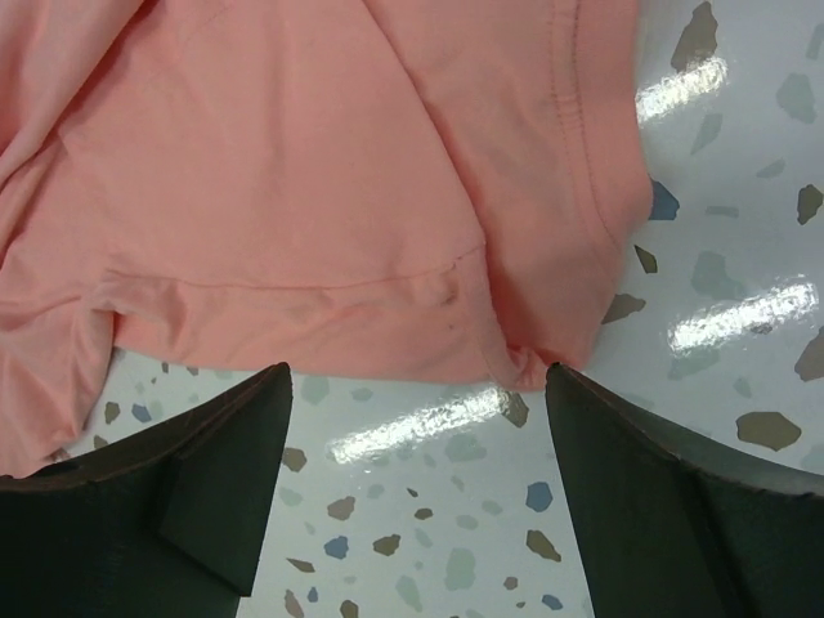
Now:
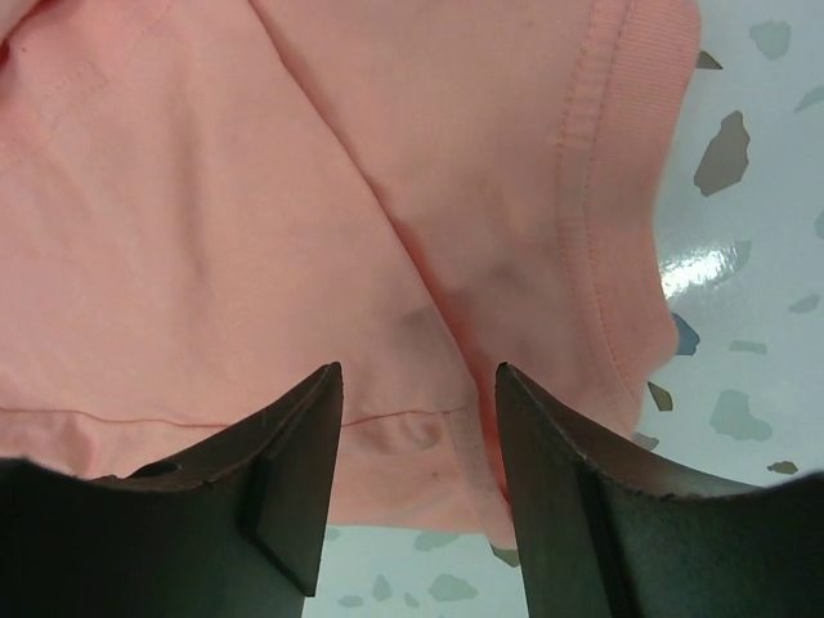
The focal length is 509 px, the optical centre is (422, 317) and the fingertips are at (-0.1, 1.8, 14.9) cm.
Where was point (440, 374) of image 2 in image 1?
[457, 235]
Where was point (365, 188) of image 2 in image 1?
[405, 77]
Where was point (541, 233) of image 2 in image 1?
[542, 110]
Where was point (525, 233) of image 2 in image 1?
[530, 110]
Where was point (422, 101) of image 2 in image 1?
[451, 5]
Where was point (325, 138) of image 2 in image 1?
[378, 39]
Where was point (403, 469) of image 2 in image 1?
[426, 323]
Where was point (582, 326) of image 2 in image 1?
[576, 191]
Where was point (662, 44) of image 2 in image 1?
out of view
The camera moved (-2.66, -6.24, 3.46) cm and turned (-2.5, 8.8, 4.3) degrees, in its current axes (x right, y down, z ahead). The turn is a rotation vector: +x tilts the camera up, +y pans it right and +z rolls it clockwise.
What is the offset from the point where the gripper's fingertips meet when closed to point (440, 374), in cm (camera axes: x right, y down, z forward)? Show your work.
In image 1: (457, 235)
Lens distortion: small
Without the rotation = (457, 235) rotated by (2.5, -8.8, -4.3) degrees = (372, 212)
Shift in y = 212 - 374 = -162 px
Pixels from centre = 212 - 317 = -105 px
Depth = (focal length * move down - pixels from centre * move ahead) / shift = (509 * (-6.24) - (-105) * 3.46) / (-162) = (-3176.16 - (-363.3)) / (-162) = -2812.86 / (-162) = 17.4 cm
Right of the camera = (x - centre x) * depth / focal length = (440 - 422) * 17.4 / 509 = 0.6 cm
Down from the camera = (y - centre y) * depth / focal length = (374 - 317) * 17.4 / 509 = 1.9 cm
From the fingertips = (right, down, depth) - fingertips = (0.6, 1.9, 17.4) - (-0.1, 1.8, 14.9) = (0.7, 0.1, 2.5) cm
Between the fingers? no
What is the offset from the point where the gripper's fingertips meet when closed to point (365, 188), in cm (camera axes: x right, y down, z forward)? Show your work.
In image 1: (405, 77)
Lens distortion: small
Without the rotation = (405, 77) rotated by (2.5, -8.8, -4.3) degrees = (305, 49)
Shift in y = 49 - 188 = -139 px
Pixels from centre = 49 - 317 = -268 px
Depth = (focal length * move down - pixels from centre * move ahead) / shift = (509 * (-6.24) - (-268) * 3.46) / (-139) = (-3176.16 - (-927.28)) / (-139) = -2248.88 / (-139) = 16.2 cm
Right of the camera = (x - centre x) * depth / focal length = (365 - 422) * 16.2 / 509 = -1.8 cm
Down from the camera = (y - centre y) * depth / focal length = (188 - 317) * 16.2 / 509 = -4.1 cm
From the fingertips = (right, down, depth) - fingertips = (-1.8, -4.1, 16.2) - (-0.1, 1.8, 14.9) = (-1.7, -5.9, 1.3) cm
Between the fingers? no
